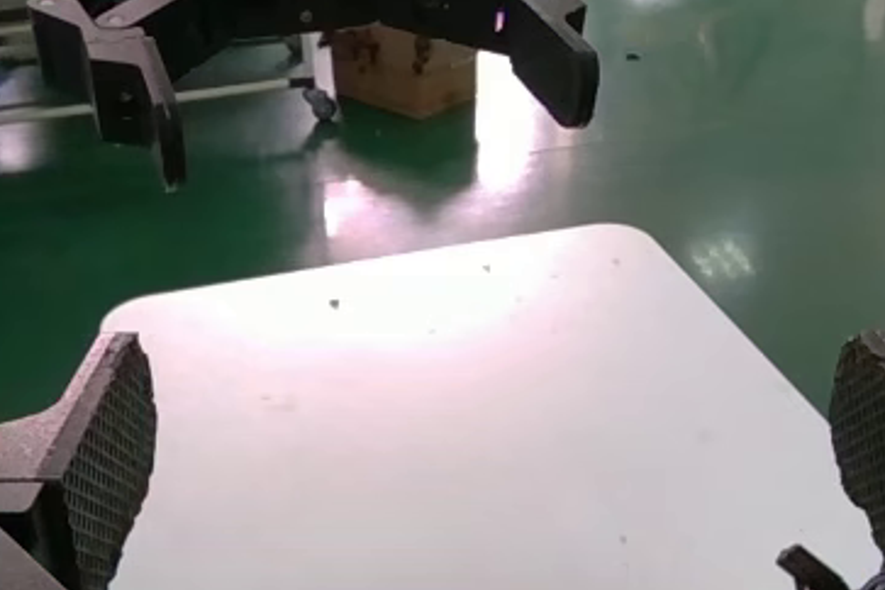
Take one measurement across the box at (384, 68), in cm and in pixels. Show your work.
Actual size ~ 40.8 cm
Edges: (332, 56), (474, 91)
Apparent size = sqrt((474 - 332)**2 + (91 - 56)**2) = 146 px
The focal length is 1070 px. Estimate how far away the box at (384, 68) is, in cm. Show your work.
Depth = focal length * actual size / apparent size = 1070 * 40.8 / 146 = 299.0 cm
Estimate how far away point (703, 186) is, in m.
2.534
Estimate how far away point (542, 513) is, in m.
0.748
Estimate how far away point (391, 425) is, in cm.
83.6
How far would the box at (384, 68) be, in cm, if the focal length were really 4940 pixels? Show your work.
Depth = focal length * actual size / apparent size = 4940 * 40.8 / 146 = 1380.5 cm
